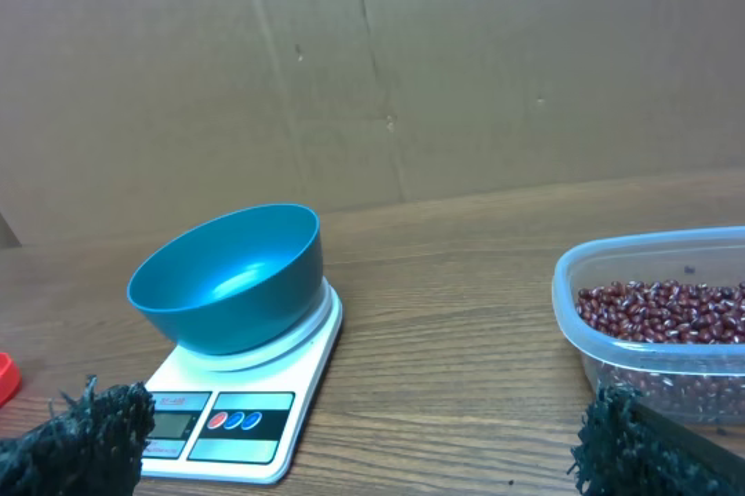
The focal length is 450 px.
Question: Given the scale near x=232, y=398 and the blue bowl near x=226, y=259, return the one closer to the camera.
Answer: the scale

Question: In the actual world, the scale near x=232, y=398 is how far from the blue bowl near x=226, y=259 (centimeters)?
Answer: 16.3 cm

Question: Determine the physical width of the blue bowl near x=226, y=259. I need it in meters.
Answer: 0.141 m

